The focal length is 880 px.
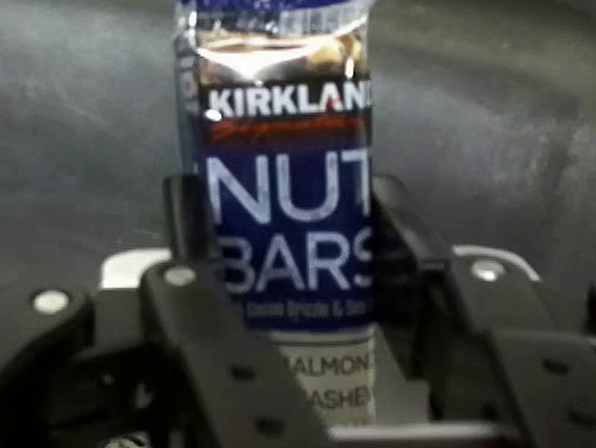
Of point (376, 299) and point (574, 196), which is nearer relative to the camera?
point (376, 299)

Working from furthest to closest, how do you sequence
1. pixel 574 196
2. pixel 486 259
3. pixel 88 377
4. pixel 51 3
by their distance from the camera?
pixel 574 196 → pixel 51 3 → pixel 486 259 → pixel 88 377

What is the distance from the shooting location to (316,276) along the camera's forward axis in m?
0.160

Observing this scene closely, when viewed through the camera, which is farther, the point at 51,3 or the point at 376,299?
the point at 51,3

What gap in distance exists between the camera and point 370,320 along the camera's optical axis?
16.3cm

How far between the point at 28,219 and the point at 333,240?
25.7 cm

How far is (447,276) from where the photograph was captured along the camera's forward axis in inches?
5.37

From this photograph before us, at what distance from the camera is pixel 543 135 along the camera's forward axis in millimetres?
382

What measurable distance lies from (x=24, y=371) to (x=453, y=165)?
30.1cm

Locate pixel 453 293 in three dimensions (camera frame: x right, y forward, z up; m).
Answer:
(0.021, 0.131, -0.009)

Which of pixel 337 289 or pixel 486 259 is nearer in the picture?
pixel 486 259

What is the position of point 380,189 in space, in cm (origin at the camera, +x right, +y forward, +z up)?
(1.4, 16.7, 0.6)

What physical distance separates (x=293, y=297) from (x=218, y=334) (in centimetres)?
5.4

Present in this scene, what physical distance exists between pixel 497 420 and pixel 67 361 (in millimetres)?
53

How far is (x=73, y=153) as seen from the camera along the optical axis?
0.375 meters

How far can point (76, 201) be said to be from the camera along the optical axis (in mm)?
383

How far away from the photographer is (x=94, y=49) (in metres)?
0.361

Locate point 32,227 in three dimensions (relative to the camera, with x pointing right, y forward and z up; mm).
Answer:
(-119, 385, -2)

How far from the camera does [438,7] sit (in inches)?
14.20

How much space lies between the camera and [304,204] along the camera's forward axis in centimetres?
15.8

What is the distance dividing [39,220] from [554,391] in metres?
0.317

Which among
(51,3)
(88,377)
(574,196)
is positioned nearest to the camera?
(88,377)

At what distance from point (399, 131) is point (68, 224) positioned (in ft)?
0.488
